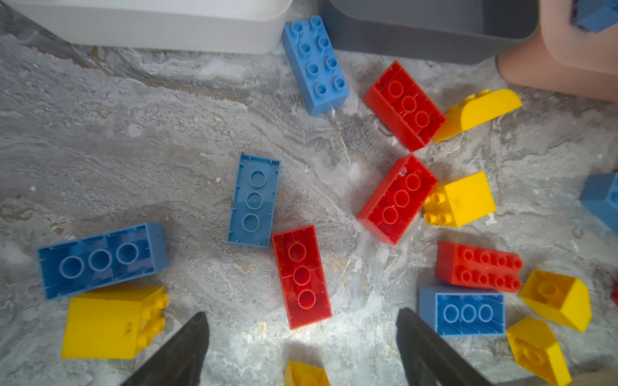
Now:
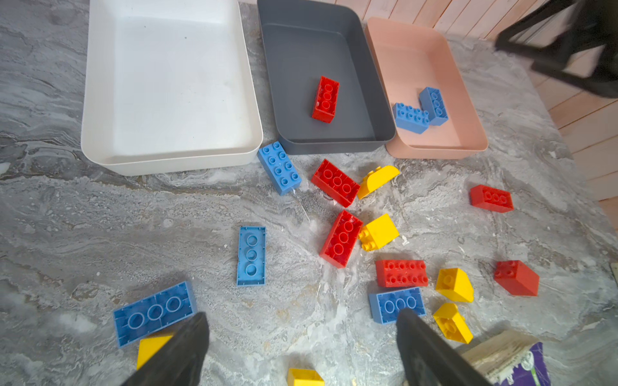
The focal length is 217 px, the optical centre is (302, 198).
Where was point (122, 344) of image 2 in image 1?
[50, 296]
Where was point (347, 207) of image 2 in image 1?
[413, 152]
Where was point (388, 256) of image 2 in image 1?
[460, 237]
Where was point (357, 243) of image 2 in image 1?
[419, 211]
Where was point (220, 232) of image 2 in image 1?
[212, 157]
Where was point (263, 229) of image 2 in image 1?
[276, 163]
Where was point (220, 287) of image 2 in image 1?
[204, 238]
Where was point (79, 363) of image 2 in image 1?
[9, 302]
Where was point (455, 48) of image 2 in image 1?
out of view
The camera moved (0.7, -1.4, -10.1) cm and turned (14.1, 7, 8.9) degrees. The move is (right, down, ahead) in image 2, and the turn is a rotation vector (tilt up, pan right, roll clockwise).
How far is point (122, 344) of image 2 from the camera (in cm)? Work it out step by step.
Match in image 1: (50, 296)
Lens distortion: small, but non-square pixels can throw off triangulation
Depth: about 19.3 cm
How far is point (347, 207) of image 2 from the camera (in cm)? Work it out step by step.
Match in image 1: (413, 152)
Lens distortion: small
With the camera's turn undone = (413, 152) rotated by (-14.1, -7, -8.9) degrees = (375, 194)
Disparity in x = 375 - 347 = 28 px
Pixels from centre = 375 - 302 = 73 px
Depth = (focal length * move right - pixels from centre * move ahead) / disparity = (217 * 0.7 - 73 * (-10.1)) / 28 = (151.9 - (-737.3)) / 28 = 889.2 / 28 = 31.8 cm
